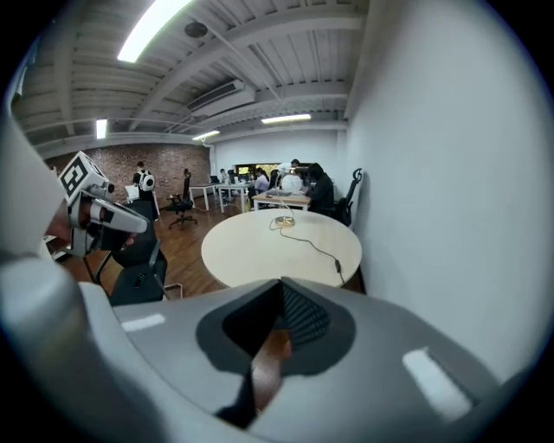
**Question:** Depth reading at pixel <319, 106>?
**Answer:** Around 2908 mm

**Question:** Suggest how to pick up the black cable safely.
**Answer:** Grip it gently and avoid yanking it.

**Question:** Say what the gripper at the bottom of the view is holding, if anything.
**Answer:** Nothing that can be clearly seen.

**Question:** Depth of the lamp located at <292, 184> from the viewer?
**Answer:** Around 792 mm

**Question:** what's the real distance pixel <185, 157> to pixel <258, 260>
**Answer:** Around 5868 mm

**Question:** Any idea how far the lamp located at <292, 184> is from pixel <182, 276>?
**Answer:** Around 1607 mm

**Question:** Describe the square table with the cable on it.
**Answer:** The table with the cable on it is round, not square.

